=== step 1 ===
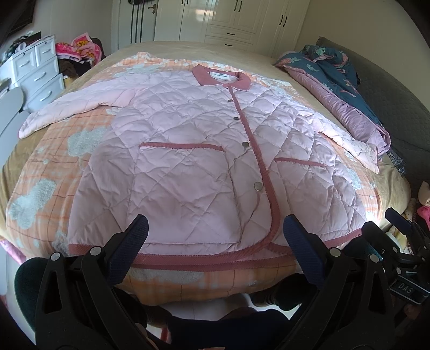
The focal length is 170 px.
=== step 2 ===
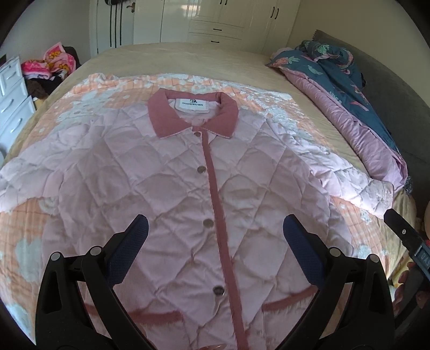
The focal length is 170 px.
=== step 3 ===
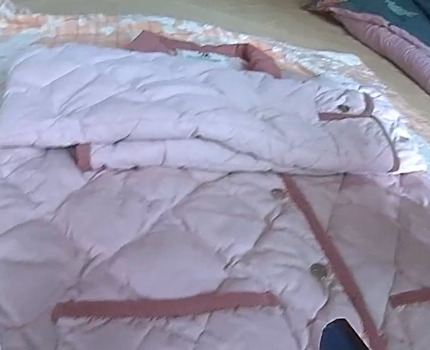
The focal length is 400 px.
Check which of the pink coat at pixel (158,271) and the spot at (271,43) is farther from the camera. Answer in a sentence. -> I'd go with the spot at (271,43).
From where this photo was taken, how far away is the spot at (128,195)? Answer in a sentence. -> The spot at (128,195) sits about 31.1 cm away.
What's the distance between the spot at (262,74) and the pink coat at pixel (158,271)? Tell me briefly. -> About 29.9 cm, straight-line.
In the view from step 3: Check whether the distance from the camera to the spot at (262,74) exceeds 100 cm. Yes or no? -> no
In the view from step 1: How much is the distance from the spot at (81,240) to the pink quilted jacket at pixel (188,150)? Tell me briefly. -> ~20.8 cm
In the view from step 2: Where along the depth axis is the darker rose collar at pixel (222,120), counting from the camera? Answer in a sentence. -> The darker rose collar at pixel (222,120) sits about 37.0 cm away.
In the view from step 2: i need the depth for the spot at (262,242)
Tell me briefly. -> Estimated at 22.1 cm.
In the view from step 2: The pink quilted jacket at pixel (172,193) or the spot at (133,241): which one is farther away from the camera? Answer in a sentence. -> That would be the pink quilted jacket at pixel (172,193).
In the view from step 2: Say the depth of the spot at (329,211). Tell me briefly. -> 26.5 cm from the camera.
